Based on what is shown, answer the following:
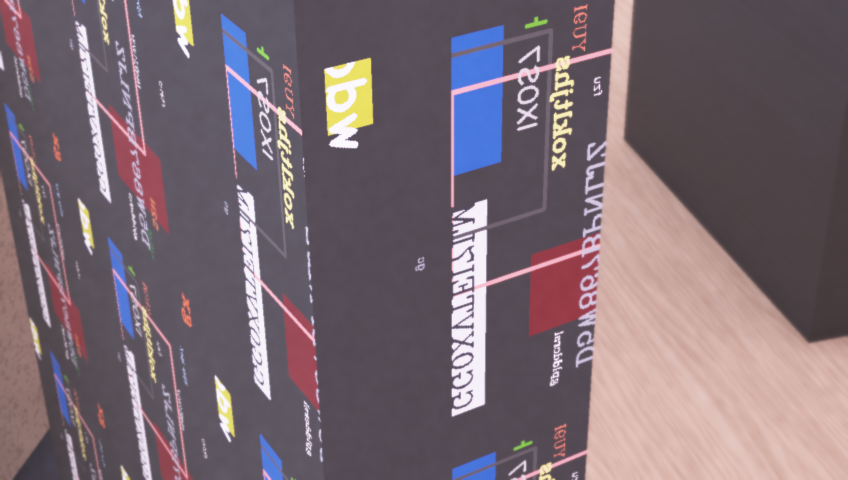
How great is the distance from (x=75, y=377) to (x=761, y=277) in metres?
1.985

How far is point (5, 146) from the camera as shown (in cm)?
37.7

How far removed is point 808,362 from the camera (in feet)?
6.919

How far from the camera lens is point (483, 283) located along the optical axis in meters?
0.221

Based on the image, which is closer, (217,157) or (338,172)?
(338,172)

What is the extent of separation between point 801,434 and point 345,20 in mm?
1882

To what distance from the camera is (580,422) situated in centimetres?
24.9

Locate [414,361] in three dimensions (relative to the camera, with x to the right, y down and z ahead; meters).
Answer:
(-0.002, 0.019, 0.221)

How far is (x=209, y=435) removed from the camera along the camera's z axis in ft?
0.905

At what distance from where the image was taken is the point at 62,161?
322 mm

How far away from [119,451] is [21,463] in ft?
0.458

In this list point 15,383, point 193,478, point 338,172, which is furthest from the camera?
point 15,383

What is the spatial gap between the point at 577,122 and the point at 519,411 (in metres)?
0.053

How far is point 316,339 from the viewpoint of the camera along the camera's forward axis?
209 mm

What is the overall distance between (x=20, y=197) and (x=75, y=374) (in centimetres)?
5.0

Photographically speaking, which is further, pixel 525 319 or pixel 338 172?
pixel 525 319

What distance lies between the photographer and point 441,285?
217 millimetres

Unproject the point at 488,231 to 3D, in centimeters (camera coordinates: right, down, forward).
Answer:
(1.0, -0.1, 21.7)

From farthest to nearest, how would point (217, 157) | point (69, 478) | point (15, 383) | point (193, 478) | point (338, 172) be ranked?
point (15, 383), point (69, 478), point (193, 478), point (217, 157), point (338, 172)

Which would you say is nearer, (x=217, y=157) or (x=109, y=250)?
(x=217, y=157)

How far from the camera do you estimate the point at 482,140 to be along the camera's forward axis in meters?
0.208

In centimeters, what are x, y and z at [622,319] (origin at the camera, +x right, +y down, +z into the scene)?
(31.2, 12.5, 221.2)

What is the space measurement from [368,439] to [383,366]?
0.014m
